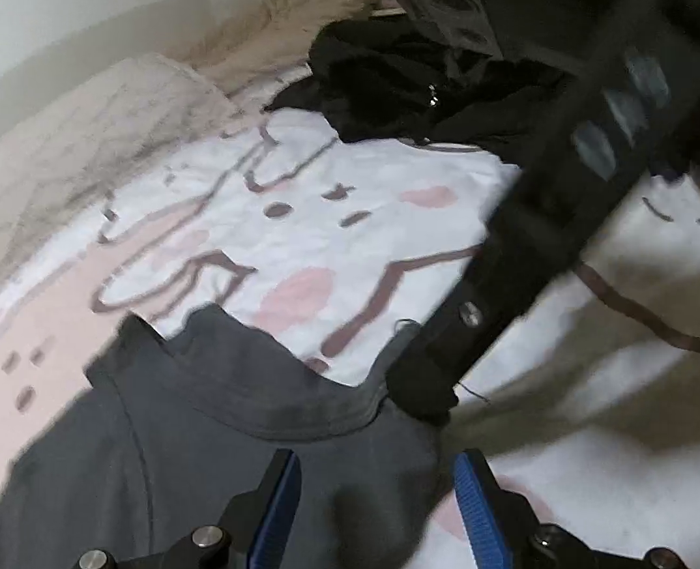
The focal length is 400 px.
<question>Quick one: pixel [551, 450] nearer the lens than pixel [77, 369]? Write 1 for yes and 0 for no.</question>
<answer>1</answer>
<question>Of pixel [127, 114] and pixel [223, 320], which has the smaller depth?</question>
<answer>pixel [223, 320]</answer>
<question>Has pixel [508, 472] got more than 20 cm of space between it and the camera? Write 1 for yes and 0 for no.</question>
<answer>0</answer>
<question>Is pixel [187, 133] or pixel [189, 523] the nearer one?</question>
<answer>pixel [189, 523]</answer>
